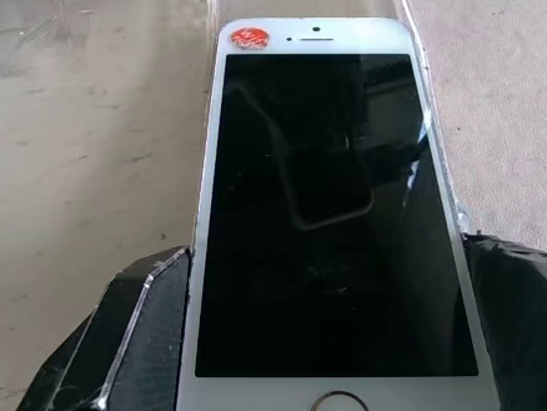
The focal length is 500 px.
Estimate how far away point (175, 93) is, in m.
0.146
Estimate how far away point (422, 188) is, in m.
0.110
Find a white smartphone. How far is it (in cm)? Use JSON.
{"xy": [335, 362], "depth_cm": 8.8}
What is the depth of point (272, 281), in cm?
9.7
